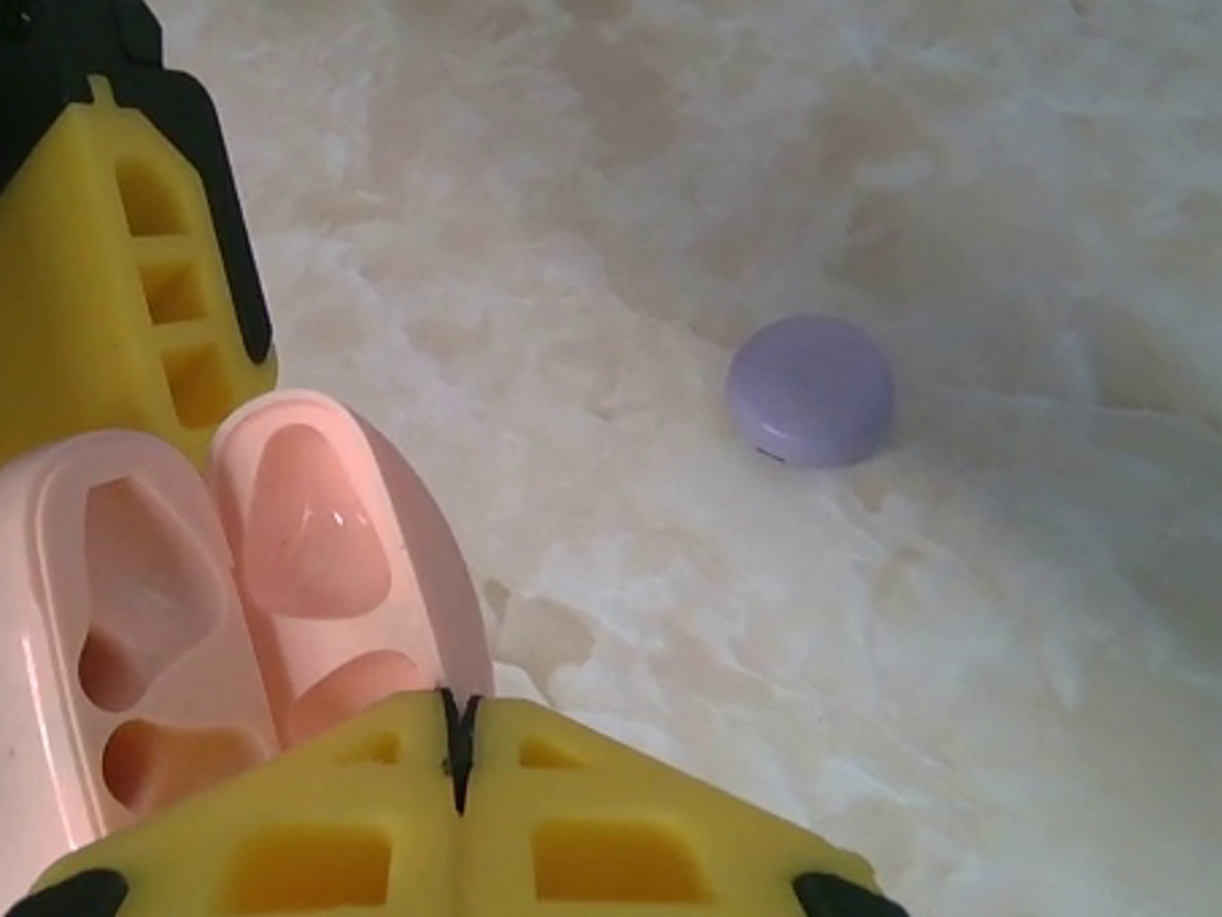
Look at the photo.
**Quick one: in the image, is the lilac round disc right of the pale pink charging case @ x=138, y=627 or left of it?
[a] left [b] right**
[b] right

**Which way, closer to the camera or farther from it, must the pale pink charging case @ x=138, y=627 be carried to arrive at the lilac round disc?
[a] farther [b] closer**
[a] farther

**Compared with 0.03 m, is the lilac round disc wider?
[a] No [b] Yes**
[b] Yes

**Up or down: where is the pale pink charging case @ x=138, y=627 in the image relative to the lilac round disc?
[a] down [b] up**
[a] down

